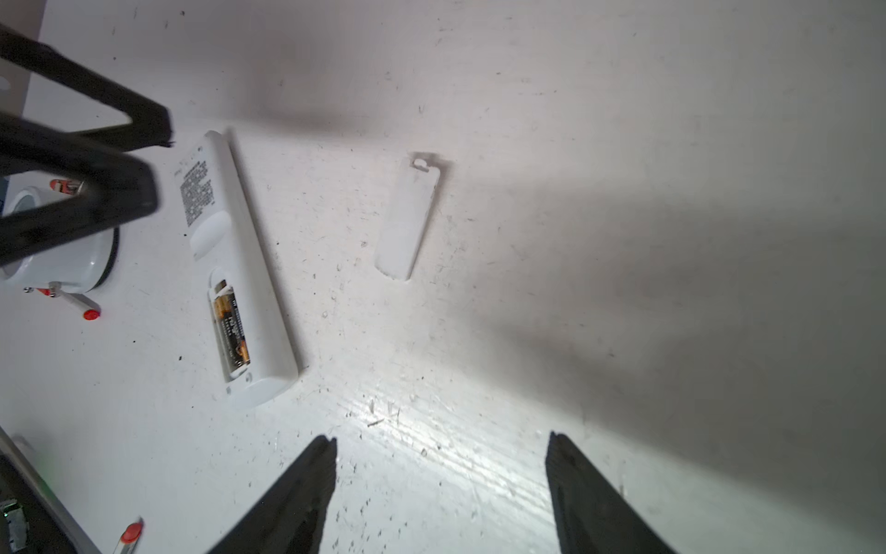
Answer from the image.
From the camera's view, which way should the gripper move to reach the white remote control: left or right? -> left
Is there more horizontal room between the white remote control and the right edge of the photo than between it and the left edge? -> yes
